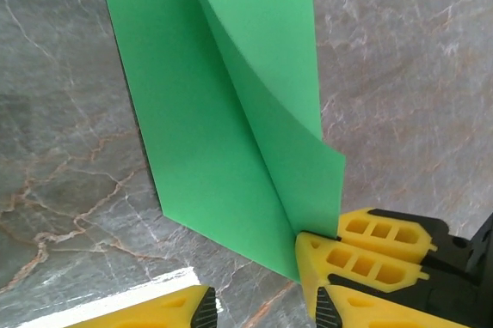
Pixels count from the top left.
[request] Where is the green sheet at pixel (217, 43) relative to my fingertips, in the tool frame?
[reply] left: 2.1 cm, up: 6.0 cm and forward: 8.0 cm
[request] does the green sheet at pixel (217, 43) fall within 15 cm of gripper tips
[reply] yes
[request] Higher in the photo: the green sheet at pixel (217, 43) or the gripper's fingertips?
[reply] the green sheet at pixel (217, 43)
